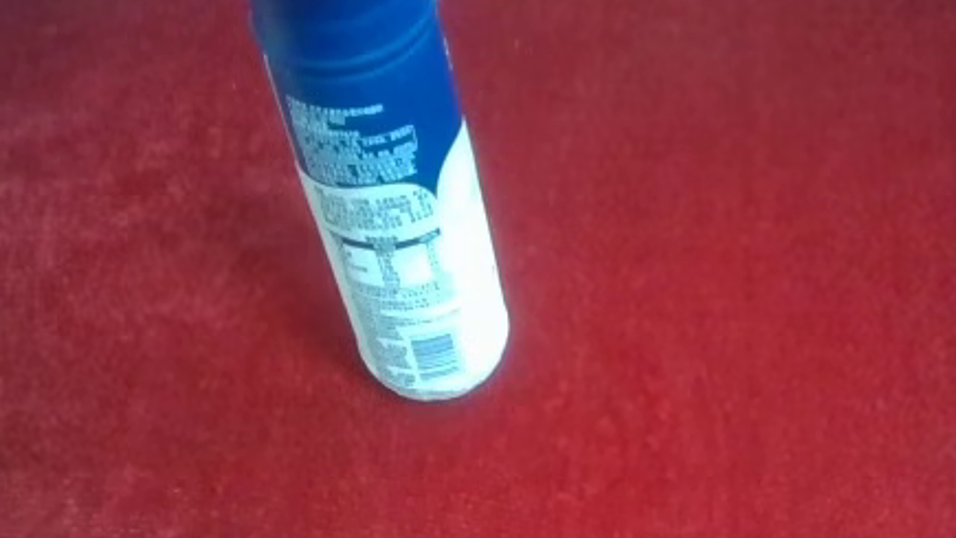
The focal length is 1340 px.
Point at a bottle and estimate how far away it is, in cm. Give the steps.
Pixel: (385, 181)
Edges: (299, 169), (460, 111)
Span in pixels = √((460 − 299)² + (169 − 111)²) = 171 px
True span ≈ 4.8 cm
Depth = focal length × true span / span in pixels = 1340 × 4.8 / 171 = 37.6 cm
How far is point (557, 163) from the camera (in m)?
0.515
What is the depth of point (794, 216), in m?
0.490
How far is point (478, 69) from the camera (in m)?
0.548
